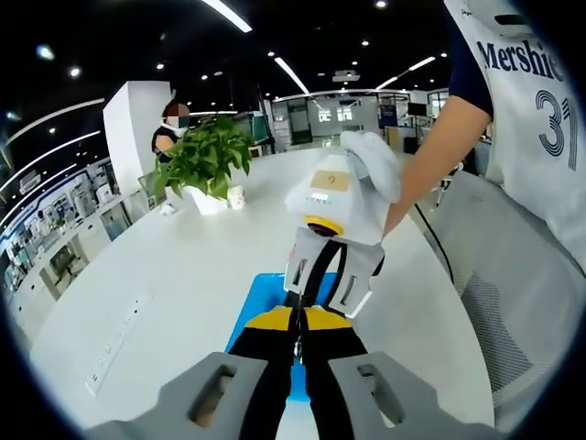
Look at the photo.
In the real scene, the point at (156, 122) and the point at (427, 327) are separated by 367.9 cm, point to point.
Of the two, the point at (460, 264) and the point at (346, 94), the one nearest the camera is the point at (460, 264).
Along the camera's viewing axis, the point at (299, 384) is 15.9 cm out.
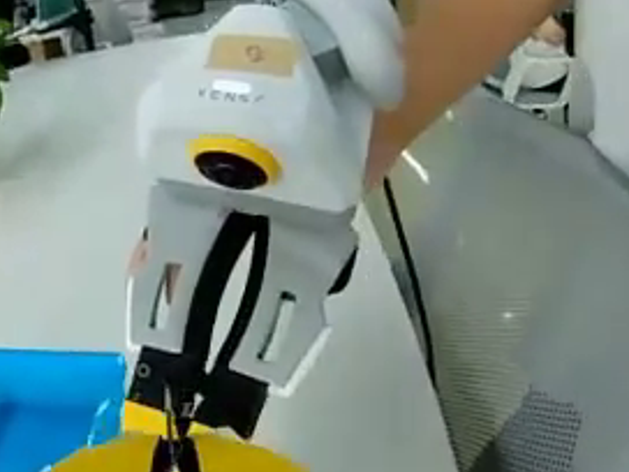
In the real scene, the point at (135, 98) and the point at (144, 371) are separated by 90.8 cm, point to point.
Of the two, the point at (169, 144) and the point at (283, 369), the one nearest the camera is the point at (169, 144).
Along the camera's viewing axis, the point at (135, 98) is 95.0 cm out.
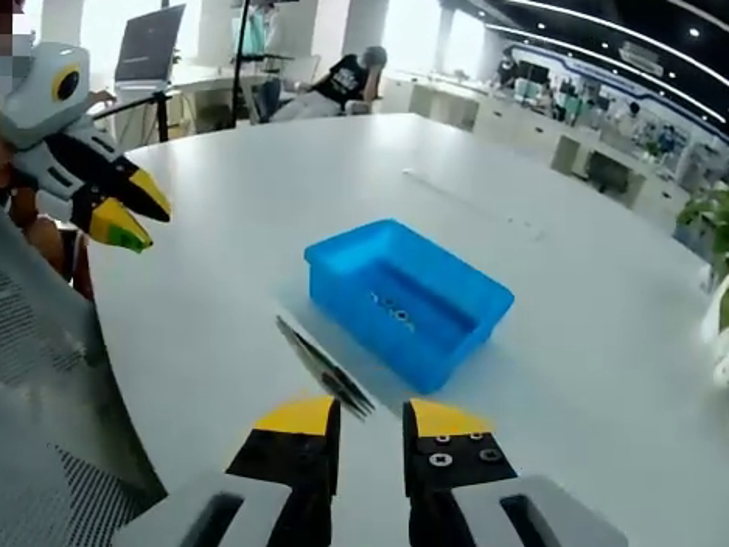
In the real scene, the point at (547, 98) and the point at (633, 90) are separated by 175.3 cm, point to point.
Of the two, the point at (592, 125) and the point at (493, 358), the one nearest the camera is the point at (493, 358).
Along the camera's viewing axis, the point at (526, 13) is 370.6 cm out.
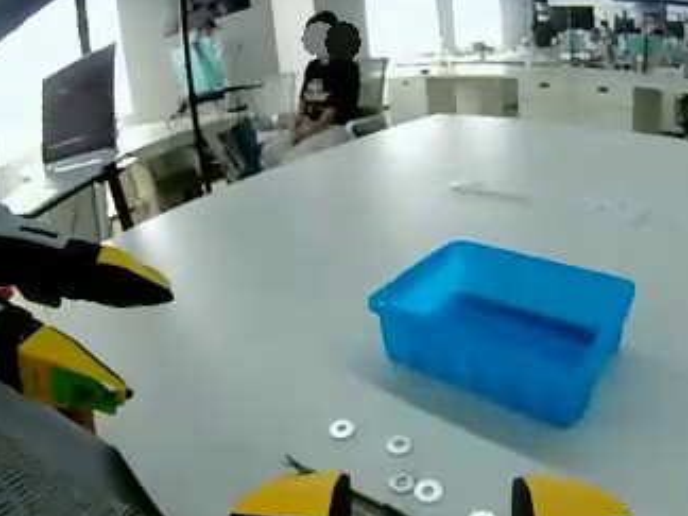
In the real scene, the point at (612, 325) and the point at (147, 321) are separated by 44.3 cm, point to point.
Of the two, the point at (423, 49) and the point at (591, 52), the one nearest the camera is the point at (591, 52).
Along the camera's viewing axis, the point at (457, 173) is 74.4 cm out.
